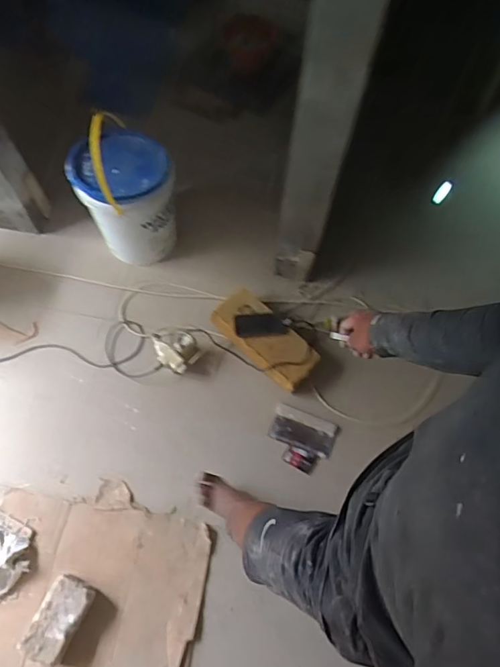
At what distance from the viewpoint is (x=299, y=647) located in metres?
1.252

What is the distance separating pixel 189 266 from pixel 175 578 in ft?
3.389

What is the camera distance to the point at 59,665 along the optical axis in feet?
4.095

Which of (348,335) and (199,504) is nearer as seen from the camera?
(348,335)

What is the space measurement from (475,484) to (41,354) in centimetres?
154.6

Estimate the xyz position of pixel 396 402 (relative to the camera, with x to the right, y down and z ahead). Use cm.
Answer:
(46.5, 22.0, 152.0)

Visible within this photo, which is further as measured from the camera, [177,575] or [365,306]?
[365,306]

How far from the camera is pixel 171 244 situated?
1.713 m

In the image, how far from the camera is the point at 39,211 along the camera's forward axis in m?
1.724

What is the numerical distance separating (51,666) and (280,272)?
1343mm

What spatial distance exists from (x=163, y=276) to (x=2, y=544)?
0.997 metres

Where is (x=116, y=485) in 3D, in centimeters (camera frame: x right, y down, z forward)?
(-41.1, 46.6, 147.1)

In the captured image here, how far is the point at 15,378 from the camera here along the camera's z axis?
156.5 centimetres

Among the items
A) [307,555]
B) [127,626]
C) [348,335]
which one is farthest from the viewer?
[127,626]

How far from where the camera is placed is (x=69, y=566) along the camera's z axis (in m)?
1.361

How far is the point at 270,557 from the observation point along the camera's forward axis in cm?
75.2

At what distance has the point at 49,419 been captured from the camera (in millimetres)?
1524

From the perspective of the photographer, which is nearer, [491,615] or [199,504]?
[491,615]

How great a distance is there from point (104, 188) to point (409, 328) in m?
1.020

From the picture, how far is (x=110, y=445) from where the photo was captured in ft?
4.981

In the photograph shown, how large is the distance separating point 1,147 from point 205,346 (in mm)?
859

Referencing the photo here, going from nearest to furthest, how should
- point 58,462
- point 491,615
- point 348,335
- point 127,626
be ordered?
1. point 491,615
2. point 348,335
3. point 127,626
4. point 58,462

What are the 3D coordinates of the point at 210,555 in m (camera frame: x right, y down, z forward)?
(-0.114, 0.636, 1.371)
